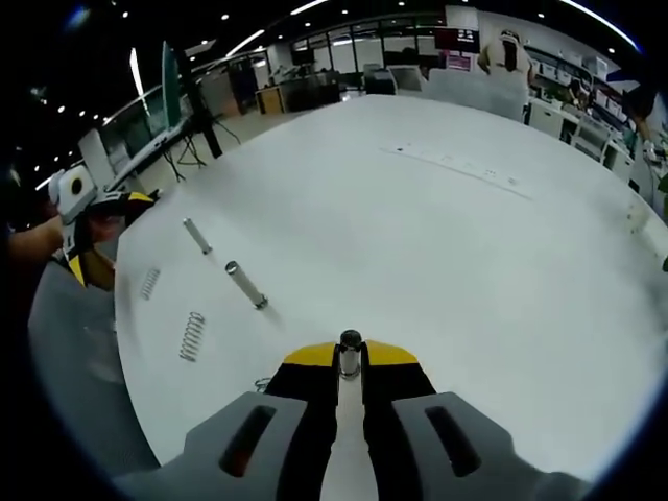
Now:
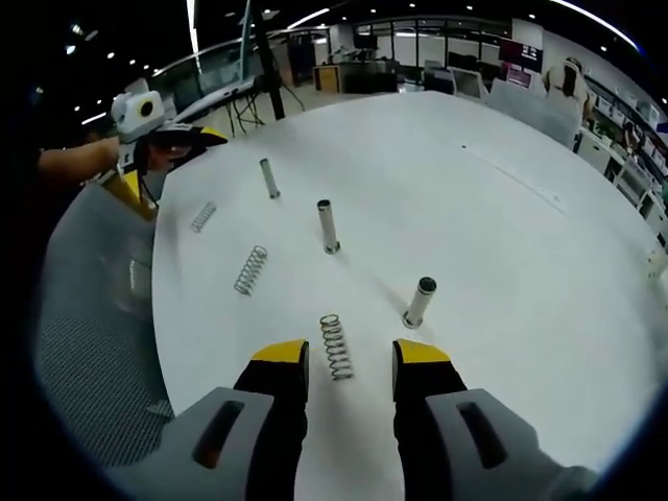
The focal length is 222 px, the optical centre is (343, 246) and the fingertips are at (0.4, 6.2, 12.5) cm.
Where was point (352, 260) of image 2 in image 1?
[281, 313]
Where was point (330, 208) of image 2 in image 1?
[240, 269]
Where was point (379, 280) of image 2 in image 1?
[312, 325]
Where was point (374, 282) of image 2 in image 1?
[306, 329]
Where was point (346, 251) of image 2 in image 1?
[273, 304]
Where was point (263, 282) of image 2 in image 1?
[204, 347]
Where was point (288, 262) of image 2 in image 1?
[224, 324]
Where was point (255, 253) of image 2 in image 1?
[192, 319]
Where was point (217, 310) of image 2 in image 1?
[172, 378]
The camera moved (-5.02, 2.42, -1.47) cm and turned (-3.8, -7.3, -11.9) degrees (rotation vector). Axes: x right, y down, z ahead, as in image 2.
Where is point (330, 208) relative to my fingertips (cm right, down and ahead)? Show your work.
Same point in image 1: (240, 269)
Lens distortion: too large to triangulate
Estimated depth ~ 18.3 cm
Right of the camera = (x - centre x) * depth / focal length = (330 - 343) * 18.3 / 222 = -1.1 cm
Down from the camera = (y - centre y) * depth / focal length = (208 - 246) * 18.3 / 222 = -3.1 cm
Offset = (right, down, depth) - fingertips = (-1.1, -3.1, 18.3) - (0.4, 6.2, 12.5) = (-1.5, -9.3, 5.8) cm
Would the fingertips close on that exact spot? no
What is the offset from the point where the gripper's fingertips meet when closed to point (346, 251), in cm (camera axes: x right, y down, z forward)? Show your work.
Same point in image 1: (273, 304)
Lens distortion: too large to triangulate
Estimated depth ~ 21.8 cm
Right of the camera = (x - centre x) * depth / focal length = (346 - 343) * 21.8 / 222 = 0.3 cm
Down from the camera = (y - centre y) * depth / focal length = (251 - 246) * 21.8 / 222 = 0.5 cm
Offset = (right, down, depth) - fingertips = (0.3, 0.5, 21.8) - (0.4, 6.2, 12.5) = (-0.1, -5.7, 9.3) cm
Would the fingertips close on that exact spot? no
